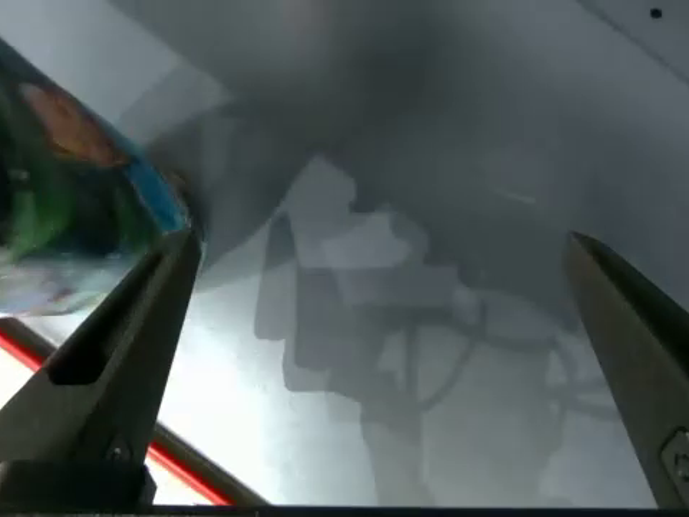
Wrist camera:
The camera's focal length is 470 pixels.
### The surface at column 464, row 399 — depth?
Roughly 23.0 cm from the viewpoint.

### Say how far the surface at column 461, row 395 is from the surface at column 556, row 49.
19.6 cm

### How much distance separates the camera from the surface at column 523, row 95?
25.8 cm.

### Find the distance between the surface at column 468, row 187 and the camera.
It's 24.7 cm away.

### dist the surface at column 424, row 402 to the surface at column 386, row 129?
That's roughly 13.9 cm.

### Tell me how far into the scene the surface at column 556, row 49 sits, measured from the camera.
Roughly 26.0 cm from the viewpoint.

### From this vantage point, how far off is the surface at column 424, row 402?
The depth is 22.7 cm.

